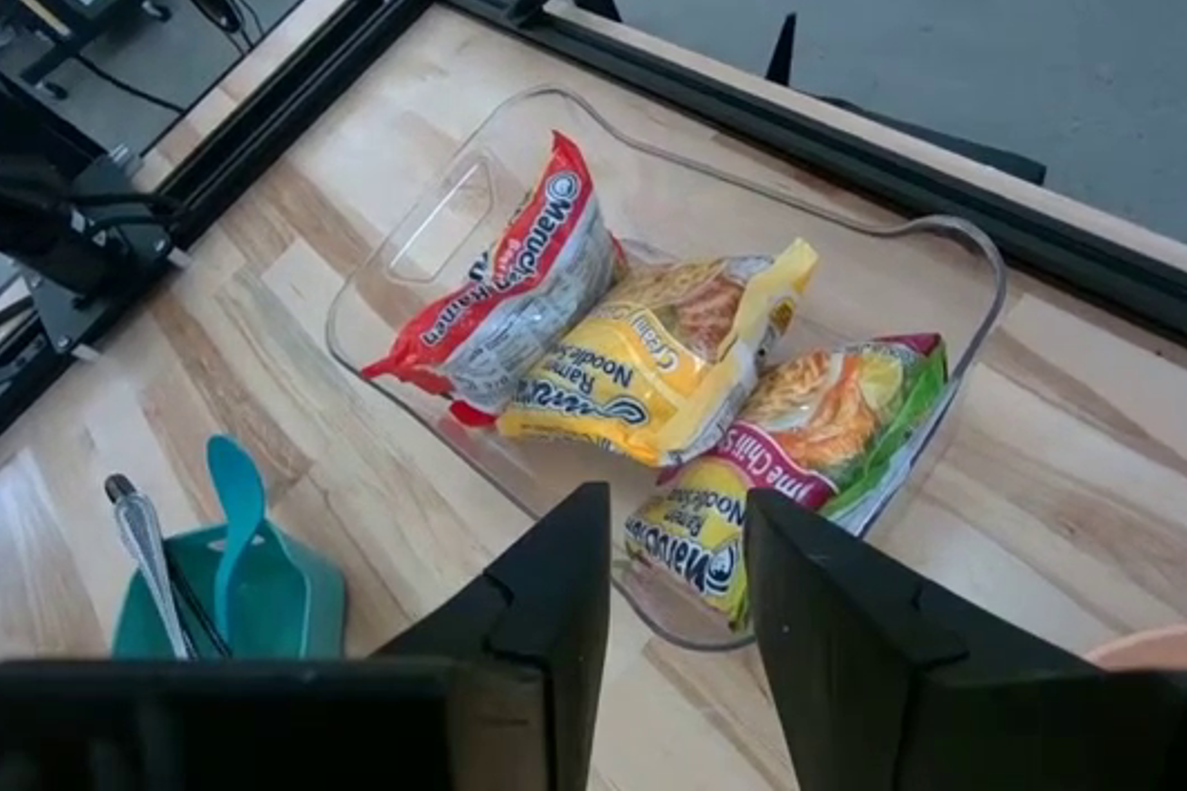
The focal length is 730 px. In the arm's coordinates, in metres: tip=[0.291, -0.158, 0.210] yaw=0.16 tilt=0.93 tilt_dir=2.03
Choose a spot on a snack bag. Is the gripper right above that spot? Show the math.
Snack bag: pixel (640, 387)
Going straight down, the gripper lands at: (840, 691)
Error right in the image ≈ -0.054 m
Error up in the image ≈ 0.107 m
Image right, in the arm's axes = (cos(yaw), sin(yaw)) = (cos(0.16), sin(0.16)) = (0.987, 0.159)
Image up, in the arm's axes = (-sin(yaw), cos(yaw)) = (-0.159, 0.987)
Move = error right × image right + error up × image up = -0.054 × (0.987, 0.159) + 0.107 × (-0.159, 0.987) = (-0.070, 0.097) m
Goal = tip + move = (0.291, -0.158) + (-0.070, 0.097) = (0.221, -0.061) m
Length of the move = √((-0.070)² + 0.097²) = 0.120 m
Lined up (within 0.02 m)? 0.120 ≥ 0.02, so no
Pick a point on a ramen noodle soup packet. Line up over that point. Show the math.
Ramen noodle soup packet: pixel (839, 403)
Going straight down, the gripper lands at: (840, 691)
Error right in the image ≈ 0.022 m
Error up in the image ≈ 0.079 m
Image right, in the arm's axes = (cos(yaw), sin(yaw)) = (cos(0.16), sin(0.16)) = (0.987, 0.159)
Image up, in the arm's axes = (-sin(yaw), cos(yaw)) = (-0.159, 0.987)
Move = error right × image right + error up × image up = 0.022 × (0.987, 0.159) + 0.079 × (-0.159, 0.987) = (0.009, 0.081) m
Goal = tip + move = (0.291, -0.158) + (0.009, 0.081) = (0.300, -0.077) m
Length of the move = √(0.009² + 0.081²) = 0.081 m
Lined up before the move (within 0.02 m)? 0.081 ≥ 0.02, so no
